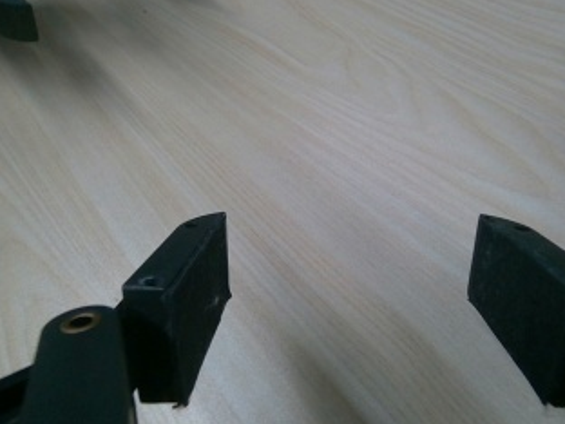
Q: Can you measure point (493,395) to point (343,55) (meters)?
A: 0.167 m
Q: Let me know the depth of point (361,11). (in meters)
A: 0.221 m
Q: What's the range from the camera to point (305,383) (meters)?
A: 0.122 m
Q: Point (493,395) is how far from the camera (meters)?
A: 0.109 m
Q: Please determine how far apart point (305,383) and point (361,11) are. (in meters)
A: 0.199 m
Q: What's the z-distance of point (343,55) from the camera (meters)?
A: 0.203 m
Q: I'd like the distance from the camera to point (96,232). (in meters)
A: 0.170 m
